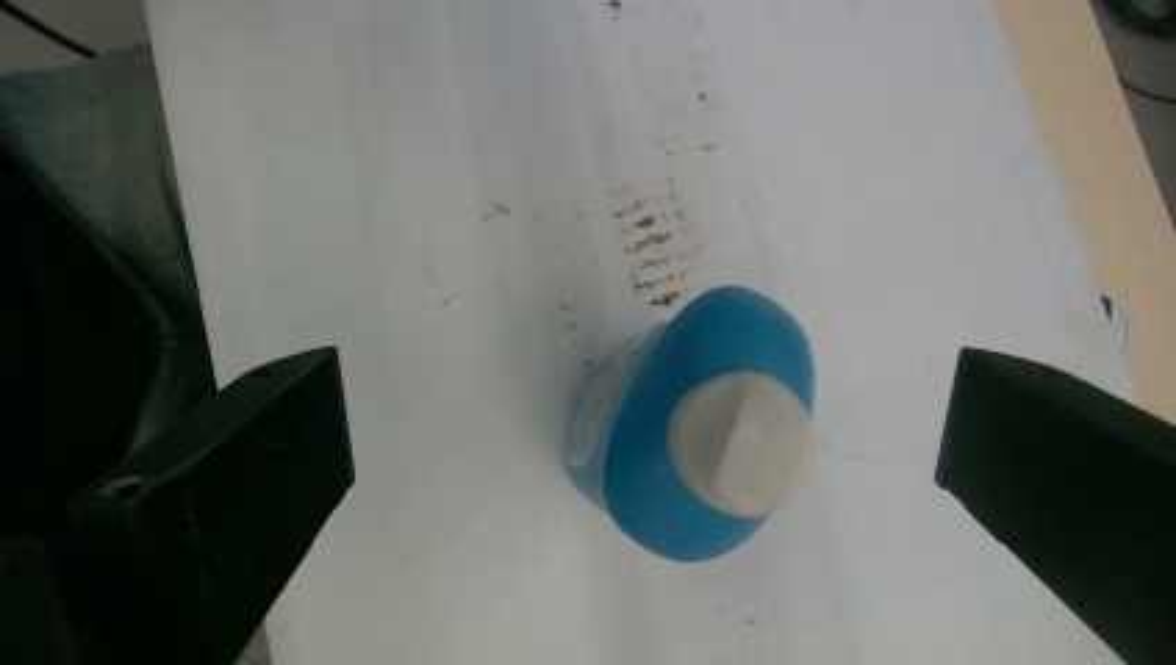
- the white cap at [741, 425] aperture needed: 2.9 centimeters
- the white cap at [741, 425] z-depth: 12.8 centimeters
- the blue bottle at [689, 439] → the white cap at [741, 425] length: 1.4 centimeters
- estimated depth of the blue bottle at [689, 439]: 13.7 centimeters
